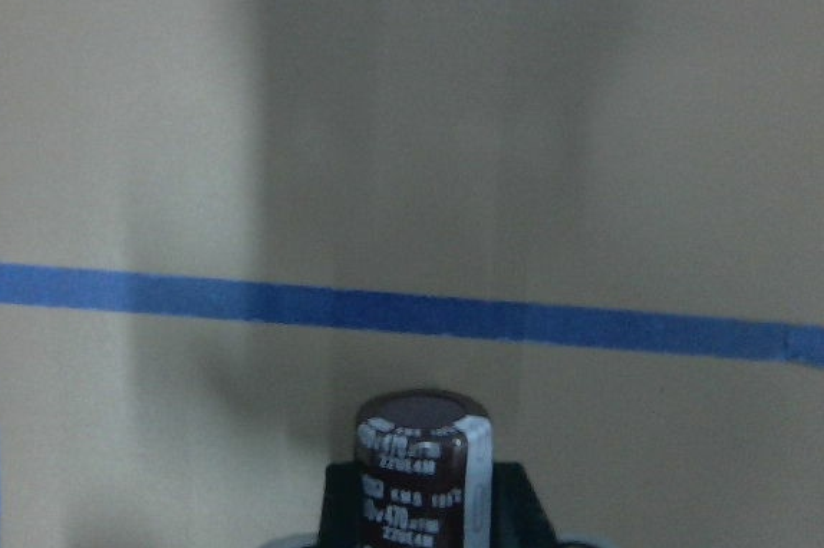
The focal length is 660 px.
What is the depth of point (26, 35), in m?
0.152
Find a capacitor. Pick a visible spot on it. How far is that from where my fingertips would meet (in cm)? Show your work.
Where the fingertips would meet: at (422, 504), depth ~ 16.0 cm
Capacitor: at (422, 442), depth ~ 13.9 cm
Ahead = object depth - fingertip depth = 13.9 - 16.0 = -2.1 cm
Right of the fingertips ~ -0.2 cm
Down from the fingertips ~ -2.1 cm
Distance = sqrt(ahead**2 + right**2 + down**2) = sqrt((-2.1)**2 + (-0.2)**2 + (-2.1)**2) = 3.0 cm
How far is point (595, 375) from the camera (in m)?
0.163
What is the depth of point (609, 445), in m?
0.166
